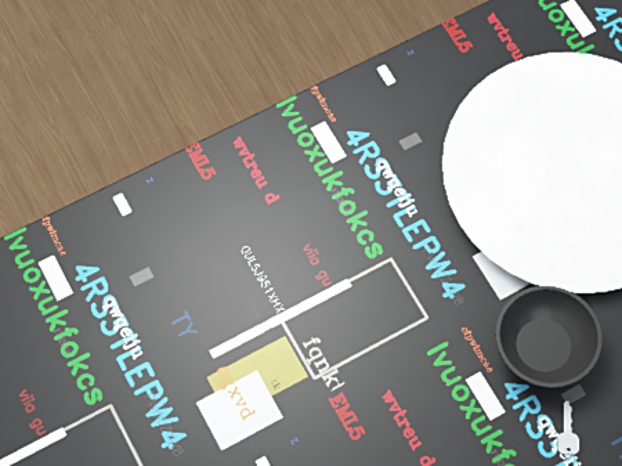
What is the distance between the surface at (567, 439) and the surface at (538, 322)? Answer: 10.5 cm
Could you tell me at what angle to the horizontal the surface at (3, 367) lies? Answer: 0°
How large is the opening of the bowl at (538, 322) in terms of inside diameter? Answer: 8.4 cm
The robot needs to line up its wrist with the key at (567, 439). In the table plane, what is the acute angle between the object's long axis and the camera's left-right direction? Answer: 86°
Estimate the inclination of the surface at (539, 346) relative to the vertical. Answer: 90°
